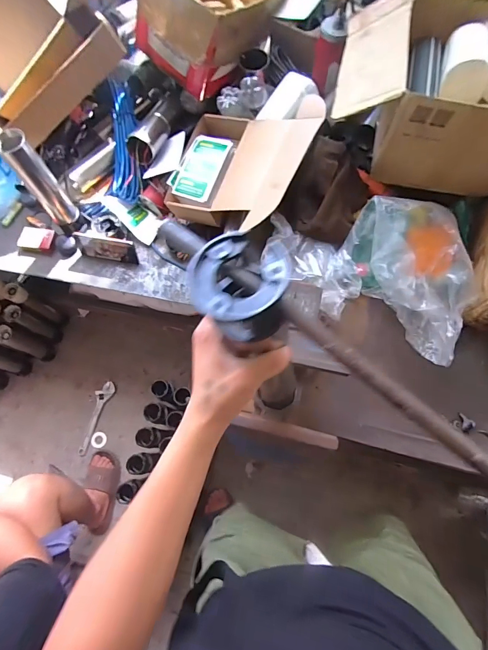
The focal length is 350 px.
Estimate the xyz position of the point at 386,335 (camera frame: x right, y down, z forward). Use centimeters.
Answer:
(30.3, 2.2, 74.8)

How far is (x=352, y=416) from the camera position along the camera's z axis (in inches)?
27.56

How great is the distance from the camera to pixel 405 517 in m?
1.219

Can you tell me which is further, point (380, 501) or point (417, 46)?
point (380, 501)

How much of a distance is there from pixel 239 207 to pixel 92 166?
1.571ft

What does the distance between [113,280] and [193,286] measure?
76.4 cm

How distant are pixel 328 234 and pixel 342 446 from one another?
89.0cm

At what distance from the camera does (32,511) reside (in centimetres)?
88.8

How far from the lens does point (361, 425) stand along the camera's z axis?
694mm

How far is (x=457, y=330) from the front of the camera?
69.7cm

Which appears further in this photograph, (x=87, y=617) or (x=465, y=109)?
(x=465, y=109)

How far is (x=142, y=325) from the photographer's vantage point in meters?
1.535

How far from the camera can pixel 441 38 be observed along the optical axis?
2.416ft

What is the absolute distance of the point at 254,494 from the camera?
50.28 inches

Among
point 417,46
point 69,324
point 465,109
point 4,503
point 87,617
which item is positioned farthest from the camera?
point 69,324

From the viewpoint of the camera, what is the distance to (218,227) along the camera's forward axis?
869 millimetres

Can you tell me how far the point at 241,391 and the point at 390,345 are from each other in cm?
53.1

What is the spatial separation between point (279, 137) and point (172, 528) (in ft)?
2.600

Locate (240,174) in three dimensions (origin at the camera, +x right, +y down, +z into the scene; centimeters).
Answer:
(-0.9, -35.5, 83.0)

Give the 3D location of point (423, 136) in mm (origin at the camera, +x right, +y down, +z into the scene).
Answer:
(334, -352, 657)

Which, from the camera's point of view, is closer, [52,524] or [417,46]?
[417,46]

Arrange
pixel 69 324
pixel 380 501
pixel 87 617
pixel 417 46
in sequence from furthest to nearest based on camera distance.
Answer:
pixel 69 324 > pixel 380 501 > pixel 417 46 > pixel 87 617

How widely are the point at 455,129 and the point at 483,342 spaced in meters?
0.419
